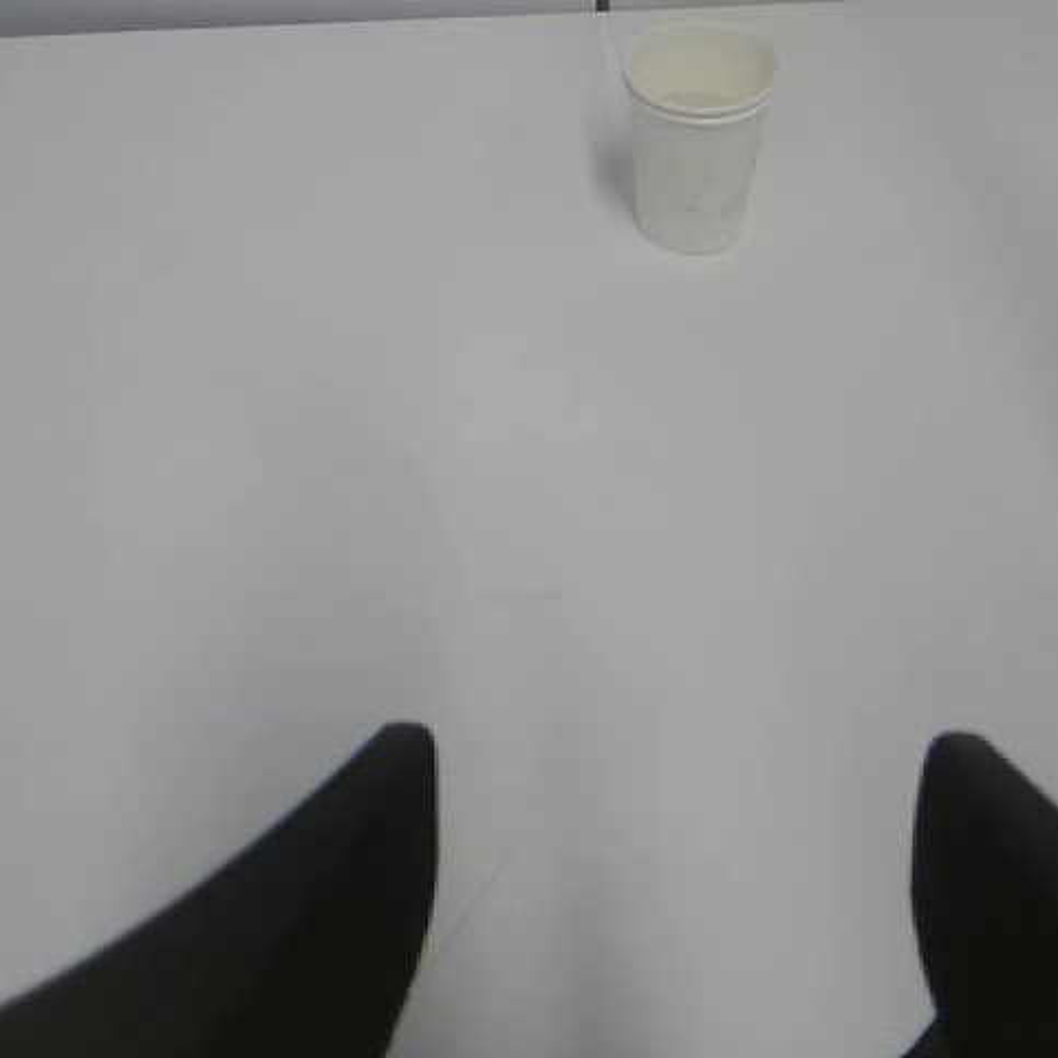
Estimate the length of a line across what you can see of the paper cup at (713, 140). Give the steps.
Actual span ≈ 5.8 cm
Endpoints: (631, 122), (758, 150)
Span in the image = √((758 - 631)² + (150 - 122)²) = 130 px
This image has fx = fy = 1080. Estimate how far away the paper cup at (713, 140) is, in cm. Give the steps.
Depth = focal length × actual span / span in the image = 1080 × 5.8 / 130 = 48.2 cm
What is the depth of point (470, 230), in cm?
53.3
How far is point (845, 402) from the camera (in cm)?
47.2
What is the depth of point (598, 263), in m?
0.52
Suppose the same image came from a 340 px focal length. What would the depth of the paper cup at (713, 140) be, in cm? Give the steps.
Depth = focal length × actual span / span in the image = 340 × 5.8 / 130 = 15.2 cm
